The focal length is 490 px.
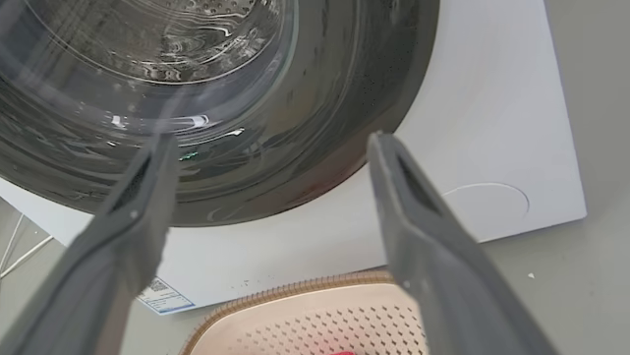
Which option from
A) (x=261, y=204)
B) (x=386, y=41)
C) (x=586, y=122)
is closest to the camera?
(x=386, y=41)

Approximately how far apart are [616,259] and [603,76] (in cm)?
30.6

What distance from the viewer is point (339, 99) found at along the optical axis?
0.417 metres

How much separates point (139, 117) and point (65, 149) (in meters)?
0.085

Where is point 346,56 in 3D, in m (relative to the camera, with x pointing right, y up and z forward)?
(0.025, 0.098, 0.386)

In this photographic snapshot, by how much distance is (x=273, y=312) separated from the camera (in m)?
0.579

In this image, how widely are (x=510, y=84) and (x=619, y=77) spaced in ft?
1.274

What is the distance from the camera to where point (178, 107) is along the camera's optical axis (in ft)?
1.613

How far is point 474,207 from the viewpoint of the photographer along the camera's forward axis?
582 millimetres

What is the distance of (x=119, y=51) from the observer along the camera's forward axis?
0.462 meters

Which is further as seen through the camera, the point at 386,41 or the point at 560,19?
the point at 560,19

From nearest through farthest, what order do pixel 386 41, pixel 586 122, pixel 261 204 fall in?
pixel 386 41
pixel 261 204
pixel 586 122

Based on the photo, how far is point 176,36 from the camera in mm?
455

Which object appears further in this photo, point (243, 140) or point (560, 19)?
point (560, 19)

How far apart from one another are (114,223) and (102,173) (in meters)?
0.454

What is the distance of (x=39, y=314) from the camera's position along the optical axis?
0.071 meters

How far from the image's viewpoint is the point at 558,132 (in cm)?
49.8

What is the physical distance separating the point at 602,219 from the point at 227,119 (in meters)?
0.462

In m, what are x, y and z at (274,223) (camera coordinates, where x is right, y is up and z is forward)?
(-0.051, -0.055, 0.606)

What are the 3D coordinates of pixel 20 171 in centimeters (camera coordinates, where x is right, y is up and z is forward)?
(-31.5, 0.5, 48.9)

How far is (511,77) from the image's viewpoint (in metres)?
0.445

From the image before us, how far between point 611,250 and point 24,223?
1.346 m

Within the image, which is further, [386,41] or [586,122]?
[586,122]
